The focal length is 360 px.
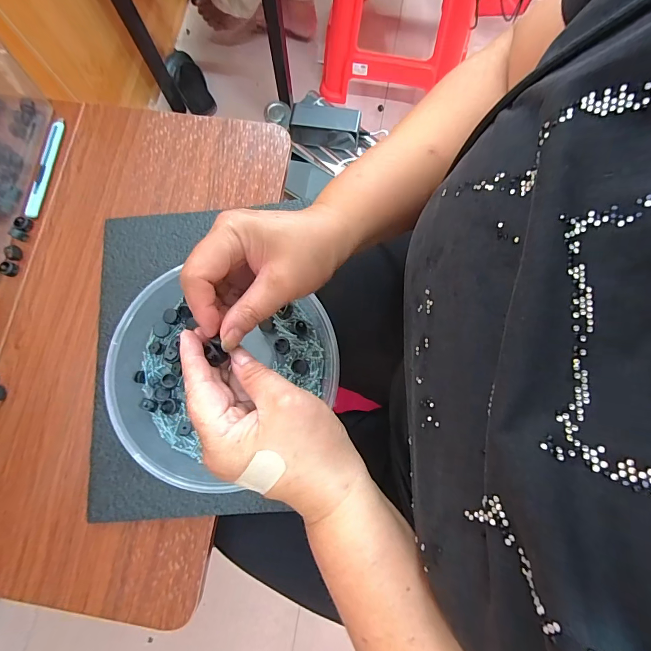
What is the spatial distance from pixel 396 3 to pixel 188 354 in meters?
1.56

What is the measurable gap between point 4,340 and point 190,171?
31.3 cm

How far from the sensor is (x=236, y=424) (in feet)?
0.67

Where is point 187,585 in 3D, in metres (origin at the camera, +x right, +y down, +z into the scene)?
(-0.137, 0.258, 0.357)

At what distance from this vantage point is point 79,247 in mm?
461

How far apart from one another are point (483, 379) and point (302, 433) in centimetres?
9.9

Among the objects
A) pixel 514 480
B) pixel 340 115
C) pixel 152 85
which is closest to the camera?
pixel 514 480

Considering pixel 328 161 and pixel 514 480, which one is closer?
pixel 514 480

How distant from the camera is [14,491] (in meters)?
0.41

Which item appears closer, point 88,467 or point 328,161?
point 88,467

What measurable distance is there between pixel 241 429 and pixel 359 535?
0.09 m

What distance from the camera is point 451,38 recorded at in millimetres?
897

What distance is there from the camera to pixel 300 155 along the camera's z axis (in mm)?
738

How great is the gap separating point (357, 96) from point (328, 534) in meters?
1.23

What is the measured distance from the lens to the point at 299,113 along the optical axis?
0.68 m

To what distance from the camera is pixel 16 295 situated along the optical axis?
1.506 ft

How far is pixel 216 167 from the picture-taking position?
463 mm

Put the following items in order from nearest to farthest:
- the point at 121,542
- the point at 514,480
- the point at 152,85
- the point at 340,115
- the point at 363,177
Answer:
the point at 514,480 < the point at 363,177 < the point at 121,542 < the point at 340,115 < the point at 152,85

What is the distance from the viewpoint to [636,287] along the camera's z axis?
5.00 inches

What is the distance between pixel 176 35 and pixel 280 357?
1562 mm

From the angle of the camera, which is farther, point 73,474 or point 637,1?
point 73,474

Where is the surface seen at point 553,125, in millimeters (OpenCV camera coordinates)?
(91, -80, 143)

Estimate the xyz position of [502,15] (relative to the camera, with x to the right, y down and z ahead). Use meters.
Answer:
(0.571, -0.999, 1.158)
